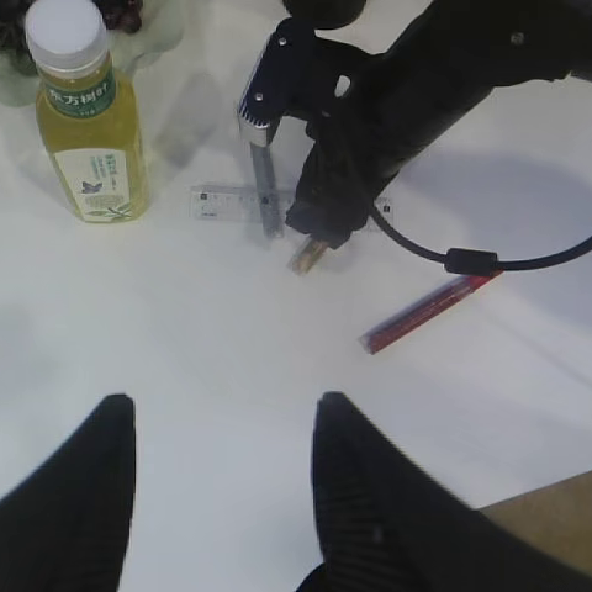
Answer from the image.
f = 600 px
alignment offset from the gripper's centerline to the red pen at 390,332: 5.2 inches right / 5.4 inches down
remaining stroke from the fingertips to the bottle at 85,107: 10.1 inches
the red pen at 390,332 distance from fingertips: 14.8 inches
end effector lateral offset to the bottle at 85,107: 3.0 inches left
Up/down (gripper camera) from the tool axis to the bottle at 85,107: up
